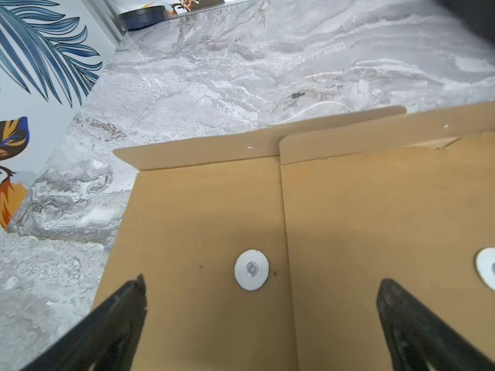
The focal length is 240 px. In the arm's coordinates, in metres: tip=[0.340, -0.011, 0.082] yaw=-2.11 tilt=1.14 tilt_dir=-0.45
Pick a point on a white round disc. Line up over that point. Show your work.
White round disc: at (250, 270)
Where the gripper would land: (284, 318)
Error right in the picture ≈ -0.021 m
Error up in the picture ≈ 0.026 m
Picture right, in the arm's axes = (cos(yaw), sin(yaw)) = (cos(-2.11), sin(-2.11)) = (-0.513, -0.858)
Picture up, in the arm's axes = (-sin(yaw), cos(yaw)) = (0.858, -0.513)
Move = error right · picture right + error up · picture up = -0.021 · (-0.513, -0.858) + 0.026 · (0.858, -0.513) = (0.033, 0.005) m
Target = tip + move = (0.340, -0.011) + (0.033, 0.005) = (0.373, -0.006) m
Distance to move = √(0.033² + 0.005²) = 0.033 m
Lined up before the move (within 0.02 m)? 0.033 ≥ 0.02, so no
